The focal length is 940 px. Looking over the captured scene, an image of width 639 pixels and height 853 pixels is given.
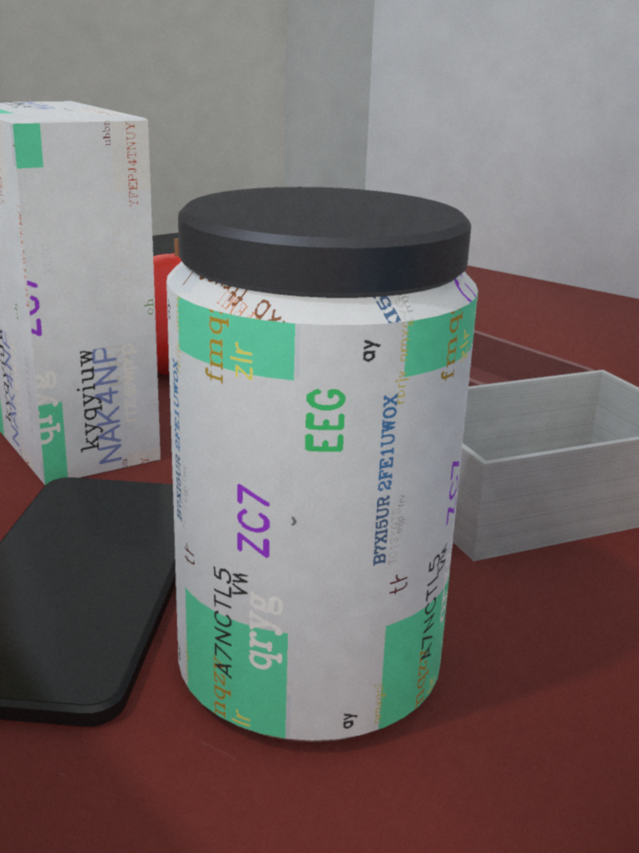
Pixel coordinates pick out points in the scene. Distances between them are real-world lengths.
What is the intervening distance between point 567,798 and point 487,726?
3.4 cm

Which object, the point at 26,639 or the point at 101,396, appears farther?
the point at 101,396

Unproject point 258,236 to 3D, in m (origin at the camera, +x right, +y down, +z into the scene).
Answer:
(-0.015, -0.046, 0.228)

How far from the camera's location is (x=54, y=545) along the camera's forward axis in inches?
14.60

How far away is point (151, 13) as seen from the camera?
366.5 centimetres

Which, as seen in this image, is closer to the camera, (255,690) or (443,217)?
(443,217)

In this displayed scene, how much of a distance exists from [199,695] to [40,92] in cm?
359.6

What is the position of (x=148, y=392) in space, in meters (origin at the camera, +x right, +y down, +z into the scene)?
(-0.081, -0.016, 0.448)

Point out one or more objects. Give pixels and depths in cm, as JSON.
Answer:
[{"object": "phone", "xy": [82, 598], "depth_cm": 33.7}, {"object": "tray", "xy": [549, 480], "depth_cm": 38.6}]

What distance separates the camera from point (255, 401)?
0.784ft

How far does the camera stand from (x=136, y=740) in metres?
0.283

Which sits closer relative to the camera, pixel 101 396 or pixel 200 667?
pixel 200 667

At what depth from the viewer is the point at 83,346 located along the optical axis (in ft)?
1.382

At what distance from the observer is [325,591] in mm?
258

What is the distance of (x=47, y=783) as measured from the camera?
26.6 cm

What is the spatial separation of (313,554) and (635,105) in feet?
2.032

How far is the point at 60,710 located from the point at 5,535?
4.50 inches

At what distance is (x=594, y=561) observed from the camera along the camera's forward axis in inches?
15.33
